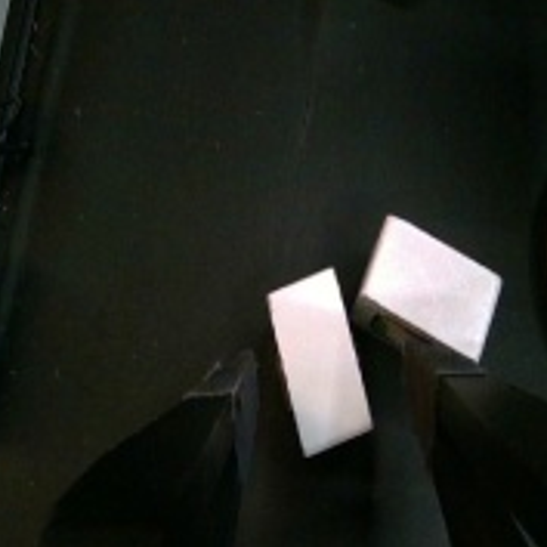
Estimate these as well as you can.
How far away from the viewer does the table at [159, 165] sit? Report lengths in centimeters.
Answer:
24
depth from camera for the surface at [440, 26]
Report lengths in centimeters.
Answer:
25
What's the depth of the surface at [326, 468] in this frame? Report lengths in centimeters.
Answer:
20
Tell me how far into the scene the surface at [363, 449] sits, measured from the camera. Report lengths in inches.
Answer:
8
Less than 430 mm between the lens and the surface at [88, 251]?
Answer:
yes
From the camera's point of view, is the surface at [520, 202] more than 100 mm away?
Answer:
yes
